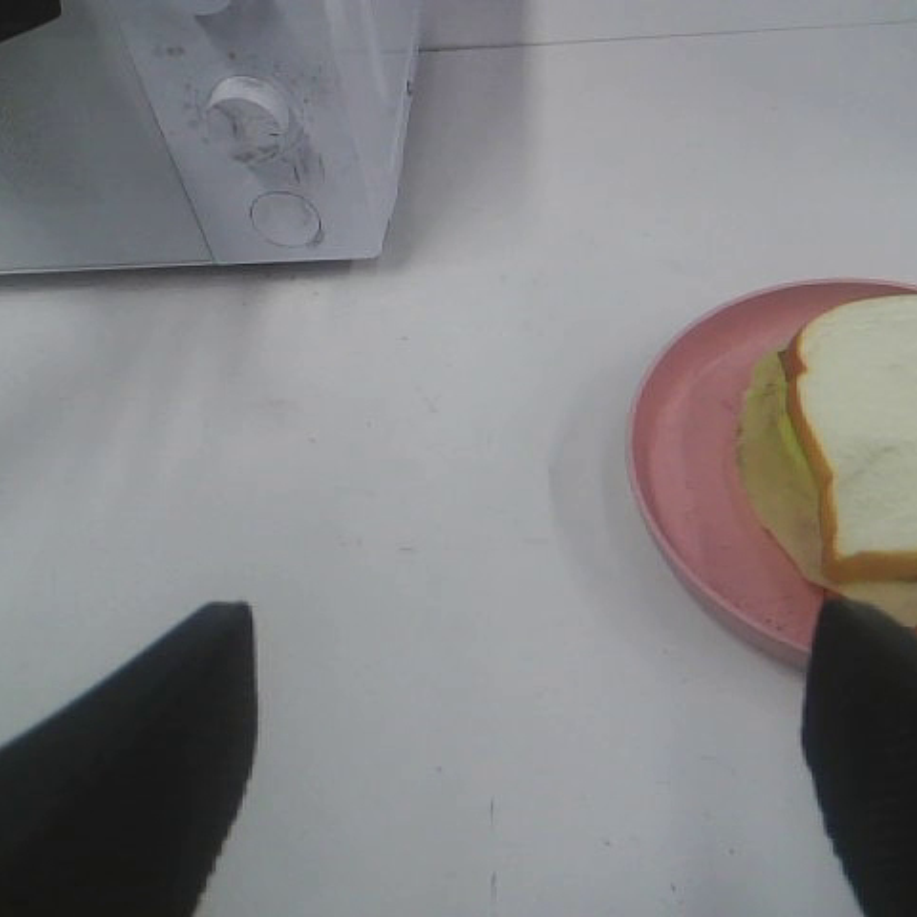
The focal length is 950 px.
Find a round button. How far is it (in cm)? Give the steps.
Location: (285, 218)
Edge pixels: (253, 219), (319, 219)
Apparent span = 319 - 253 = 66 px
Real span ≈ 3.5 cm
Distance from the camera = focal length * real span / apparent span = 950 * 3.5 / 66 = 50.4 cm
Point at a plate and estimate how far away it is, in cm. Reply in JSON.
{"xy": [726, 558], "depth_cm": 40.0}
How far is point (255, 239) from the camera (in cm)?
51.0
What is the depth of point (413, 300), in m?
0.52
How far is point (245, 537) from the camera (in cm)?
42.9
